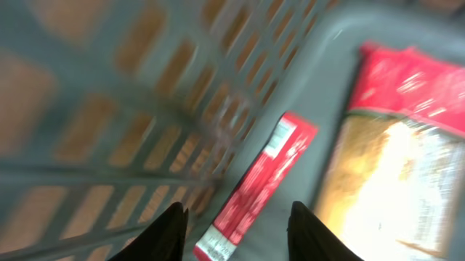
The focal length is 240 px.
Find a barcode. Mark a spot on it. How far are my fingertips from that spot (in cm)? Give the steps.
Where the fingertips would meet: pixel (231, 214), depth ≈ 9.5 cm
Barcode: pixel (285, 129), depth ≈ 22.1 cm
Forward = object depth - fingertip depth = 22.1 - 9.5 = 12.6 cm
Right of the fingertips ≈ 4.9 cm
Down from the fingertips ≈ -3.6 cm
Straight-line distance = √(forward² + right² + down²) = √(12.6² + 4.9² + (-3.6)²) = 14.0 cm
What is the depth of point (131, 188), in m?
0.123
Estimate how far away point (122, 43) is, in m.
0.084
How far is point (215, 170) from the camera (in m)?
0.201
